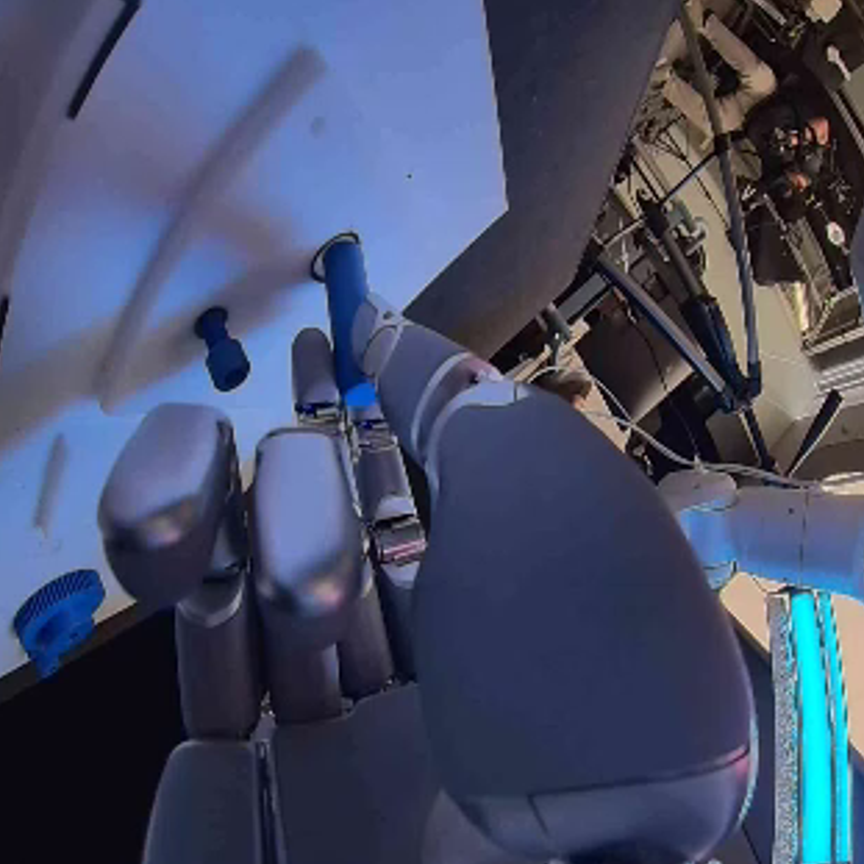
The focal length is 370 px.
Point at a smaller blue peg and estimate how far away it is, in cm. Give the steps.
Location: (220, 345)
Edge pixels: (209, 308), (235, 387)
Apparent span = sqrt((235 - 209)^2 + (387 - 308)^2) = 83 px
True span: about 2.4 cm
Distance = focal length * true span / apparent span = 370 * 2.4 / 83 = 10.7 cm
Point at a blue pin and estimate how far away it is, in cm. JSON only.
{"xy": [345, 301], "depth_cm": 12.2}
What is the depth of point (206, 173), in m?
0.071
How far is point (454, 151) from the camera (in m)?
0.139
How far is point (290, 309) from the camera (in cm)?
14.1
